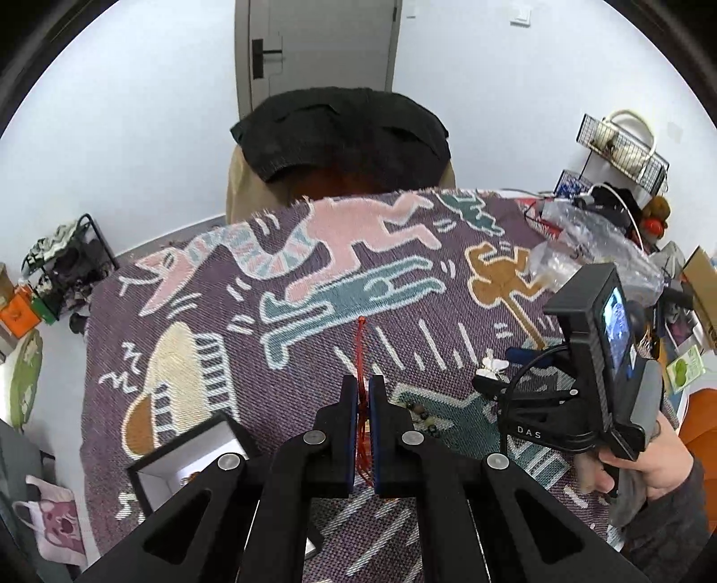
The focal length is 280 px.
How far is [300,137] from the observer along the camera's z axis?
0.442 meters

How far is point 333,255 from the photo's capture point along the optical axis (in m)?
0.352

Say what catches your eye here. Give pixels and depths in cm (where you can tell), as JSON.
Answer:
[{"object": "red cord bracelet", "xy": [360, 365]}, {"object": "black garment", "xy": [341, 135], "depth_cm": 48.7}, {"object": "open black jewelry box", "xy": [188, 453], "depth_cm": 16.3}]

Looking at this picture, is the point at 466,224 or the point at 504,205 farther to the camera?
the point at 504,205

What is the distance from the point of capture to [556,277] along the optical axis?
1.029 ft

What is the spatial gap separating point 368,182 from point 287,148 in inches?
7.49

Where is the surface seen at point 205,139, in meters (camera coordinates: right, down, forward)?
(-0.825, -0.914, 1.083)

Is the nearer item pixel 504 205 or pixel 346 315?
pixel 346 315

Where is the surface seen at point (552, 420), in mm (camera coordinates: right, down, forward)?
(133, 76, 147)

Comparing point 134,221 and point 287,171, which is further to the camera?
point 134,221

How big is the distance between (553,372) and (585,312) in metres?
0.198

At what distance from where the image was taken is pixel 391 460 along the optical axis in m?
0.073

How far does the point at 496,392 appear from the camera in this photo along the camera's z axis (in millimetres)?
218

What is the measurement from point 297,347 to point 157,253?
256 mm

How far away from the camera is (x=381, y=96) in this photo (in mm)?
494

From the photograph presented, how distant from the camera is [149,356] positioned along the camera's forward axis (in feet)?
0.789

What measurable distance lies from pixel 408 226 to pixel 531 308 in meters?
0.218

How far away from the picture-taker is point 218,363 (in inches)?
9.77
